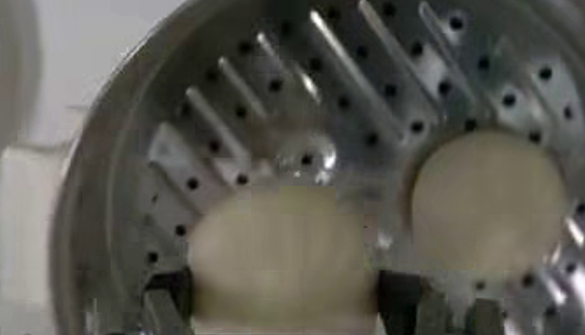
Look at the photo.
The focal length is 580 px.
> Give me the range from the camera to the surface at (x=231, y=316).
8.3 inches.
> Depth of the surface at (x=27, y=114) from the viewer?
17.5 inches.
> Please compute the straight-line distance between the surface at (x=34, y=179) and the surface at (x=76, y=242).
1.4 inches.
